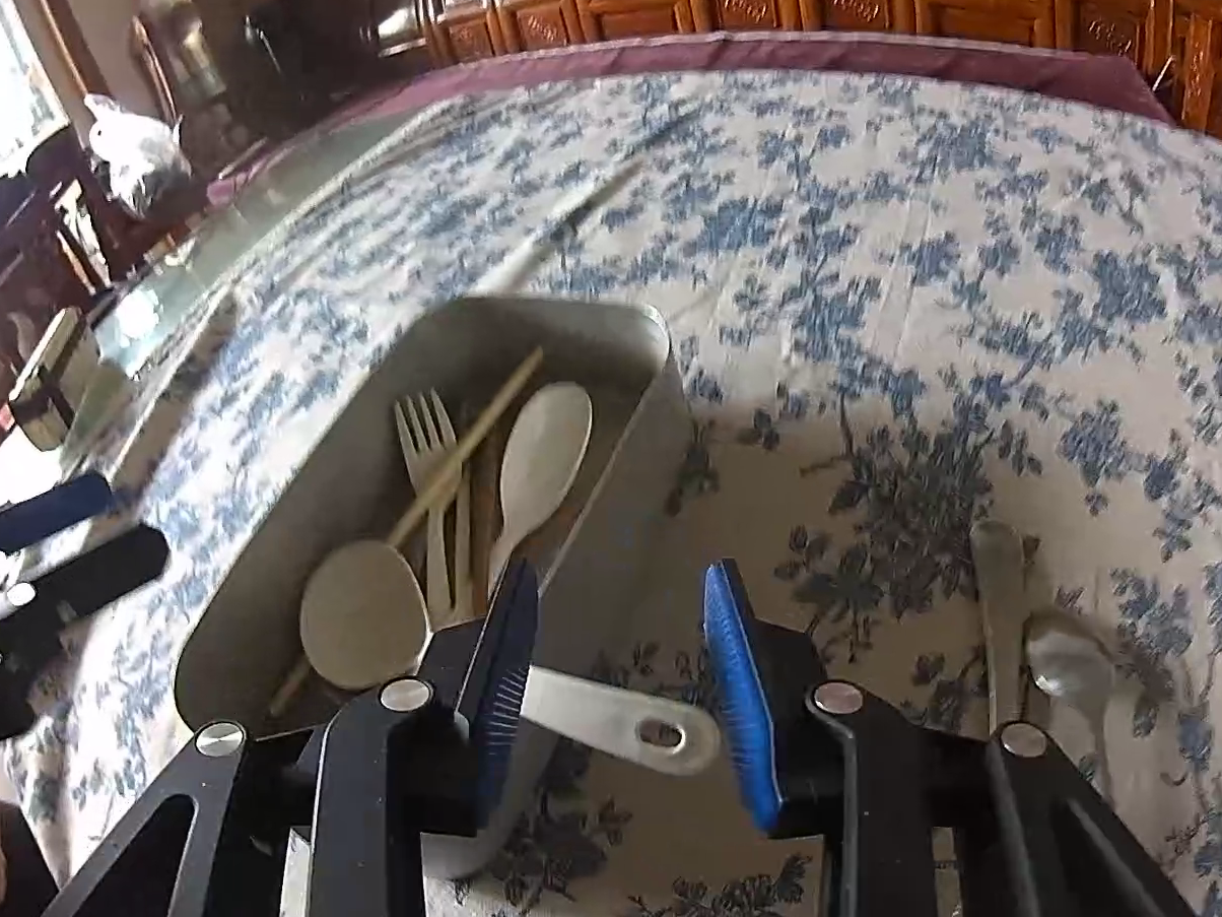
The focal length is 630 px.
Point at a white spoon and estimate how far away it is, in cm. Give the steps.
Location: (548, 438)
Edge pixels: (500, 478), (564, 498)
Size in the image = sqrt((564 - 500)**2 + (498 - 478)**2) = 67 px
True size ~ 2.7 cm
Depth = focal length * true size / size in the image = 630 * 2.7 / 67 = 25.4 cm
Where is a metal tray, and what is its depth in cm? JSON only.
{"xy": [350, 493], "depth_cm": 24.0}
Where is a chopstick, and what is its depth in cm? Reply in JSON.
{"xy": [440, 488], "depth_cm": 24.7}
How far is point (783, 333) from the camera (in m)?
0.28
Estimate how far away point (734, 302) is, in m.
0.30
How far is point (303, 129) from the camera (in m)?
1.35
